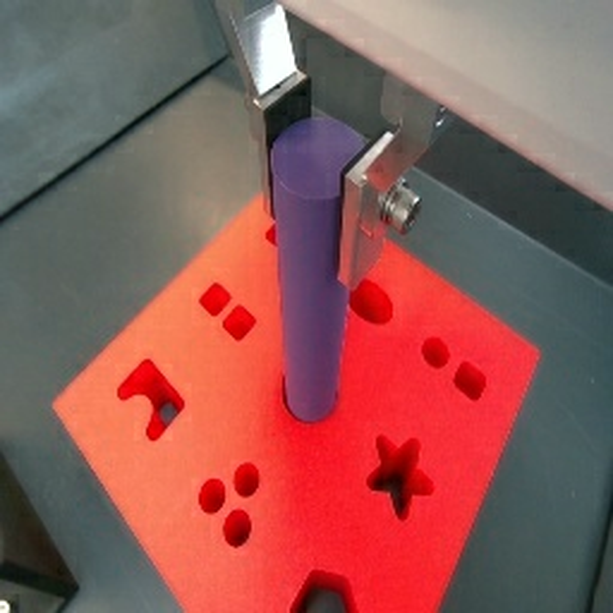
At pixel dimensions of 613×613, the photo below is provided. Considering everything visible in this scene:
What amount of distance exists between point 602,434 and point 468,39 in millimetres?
307

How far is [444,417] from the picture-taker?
0.228 m

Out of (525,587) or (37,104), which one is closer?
(525,587)

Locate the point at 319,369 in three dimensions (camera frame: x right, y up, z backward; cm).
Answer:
(1.0, -2.4, -18.5)

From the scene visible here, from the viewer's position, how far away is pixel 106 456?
0.218 meters

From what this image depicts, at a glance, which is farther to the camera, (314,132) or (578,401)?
(578,401)

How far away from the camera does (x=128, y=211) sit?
36.8cm

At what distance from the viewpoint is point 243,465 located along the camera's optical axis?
0.217m

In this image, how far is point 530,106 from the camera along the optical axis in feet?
0.206

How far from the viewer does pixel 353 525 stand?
0.201 m

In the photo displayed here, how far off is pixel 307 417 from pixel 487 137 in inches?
10.37

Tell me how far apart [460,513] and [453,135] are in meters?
0.268

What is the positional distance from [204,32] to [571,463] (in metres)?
0.520

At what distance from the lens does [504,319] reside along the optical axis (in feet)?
1.049

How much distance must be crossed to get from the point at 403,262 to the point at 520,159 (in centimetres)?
14.6

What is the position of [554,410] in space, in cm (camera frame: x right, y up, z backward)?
(19.5, -6.0, -28.4)

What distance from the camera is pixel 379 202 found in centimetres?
11.2

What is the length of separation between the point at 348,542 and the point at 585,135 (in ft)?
0.593

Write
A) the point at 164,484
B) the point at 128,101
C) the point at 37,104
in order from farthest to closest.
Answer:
1. the point at 128,101
2. the point at 37,104
3. the point at 164,484

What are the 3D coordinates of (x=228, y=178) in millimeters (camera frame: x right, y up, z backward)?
(-74, 101, -392)

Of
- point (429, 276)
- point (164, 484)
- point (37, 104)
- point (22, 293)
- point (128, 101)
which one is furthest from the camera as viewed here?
point (128, 101)

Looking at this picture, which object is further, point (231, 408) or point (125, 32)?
point (125, 32)

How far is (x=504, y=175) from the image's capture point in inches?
13.65
